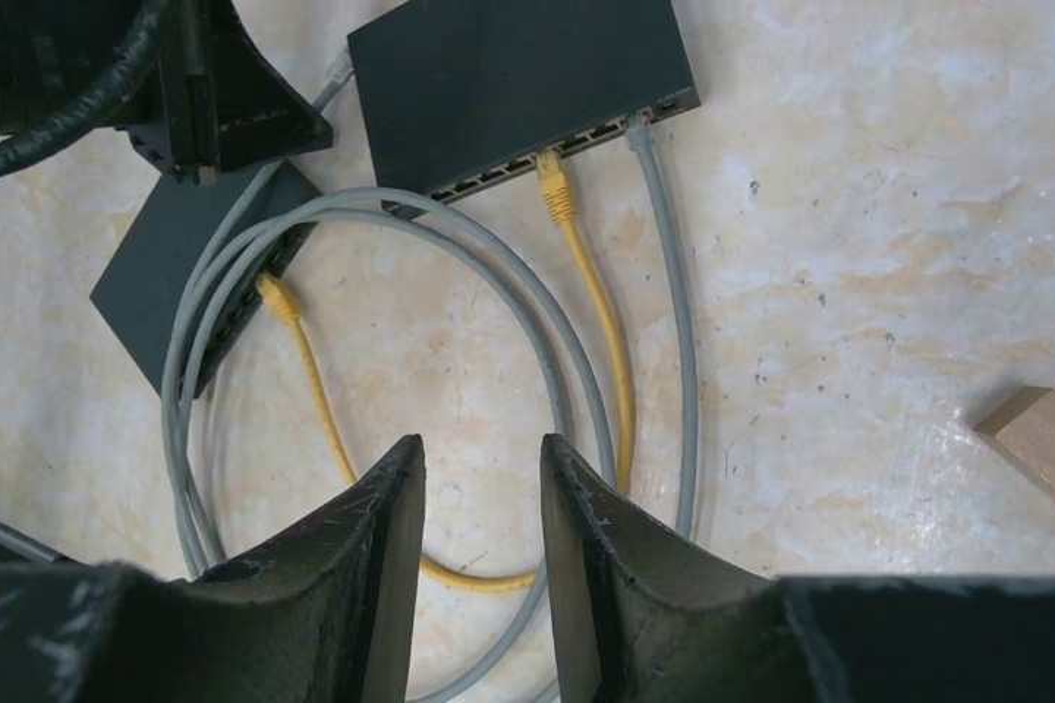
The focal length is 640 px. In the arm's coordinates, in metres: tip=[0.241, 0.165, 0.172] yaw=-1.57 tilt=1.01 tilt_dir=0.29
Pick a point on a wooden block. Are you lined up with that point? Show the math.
Wooden block: at (1027, 428)
Going straight down, the gripper lands at: (628, 425)
Error right in the image ~ 0.143 m
Error up in the image ~ 0.001 m
Image right, in the arm's axes = (cos(yaw), sin(yaw)) = (cos(-1.57), sin(-1.57)) = (0.001, -1.000)
Image up, in the arm's axes = (-sin(yaw), cos(yaw)) = (1.000, 0.001)
Move = error right * image right + error up * image up = 0.143 * (0.001, -1.000) + 0.001 * (1.000, 0.001) = (0.001, -0.143) m
Goal = tip + move = (0.241, 0.165) + (0.001, -0.143) = (0.242, 0.022) m
Length of the move = sqrt(0.001**2 + (-0.143)**2) = 0.143 m
Lined up (within 0.02 m)? 0.143 >= 0.02, so no
